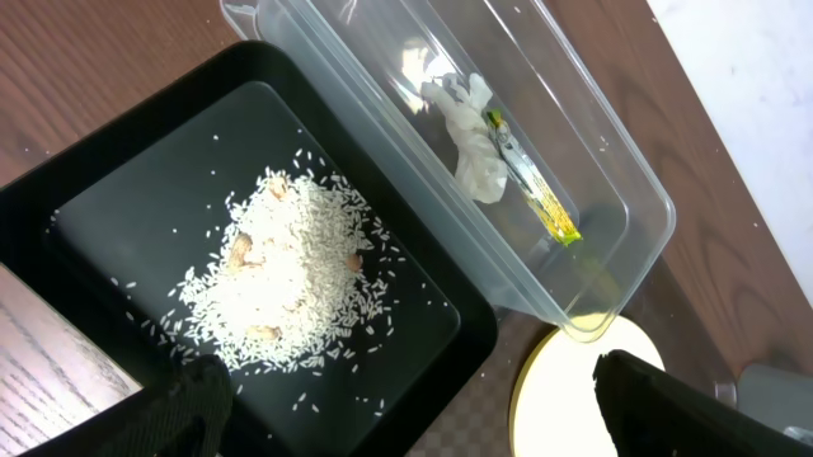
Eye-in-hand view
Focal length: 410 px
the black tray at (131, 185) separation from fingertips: 9.6 inches
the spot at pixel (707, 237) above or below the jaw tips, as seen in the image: above
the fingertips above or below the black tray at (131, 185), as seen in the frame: below
